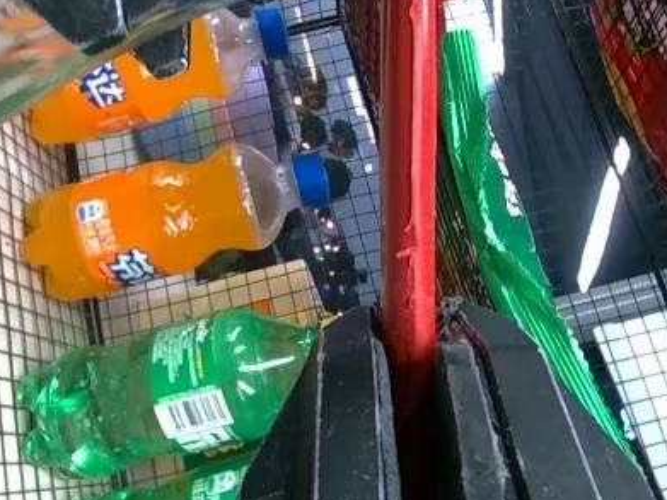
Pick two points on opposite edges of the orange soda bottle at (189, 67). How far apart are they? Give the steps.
Actual span ≈ 15.8 cm
Endpoints: (31, 131), (286, 29)
Apparent span = √((286 - 31)² + (131 - 29)²) = 275 px
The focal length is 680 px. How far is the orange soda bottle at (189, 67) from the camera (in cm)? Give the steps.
Depth = focal length · actual span / apparent span = 680 · 15.8 / 275 = 39.1 cm
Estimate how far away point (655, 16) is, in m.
0.32
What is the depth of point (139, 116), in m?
0.39
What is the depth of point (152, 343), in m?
0.30
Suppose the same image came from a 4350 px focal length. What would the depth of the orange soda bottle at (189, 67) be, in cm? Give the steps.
Depth = focal length · actual span / apparent span = 4350 · 15.8 / 275 = 249.9 cm
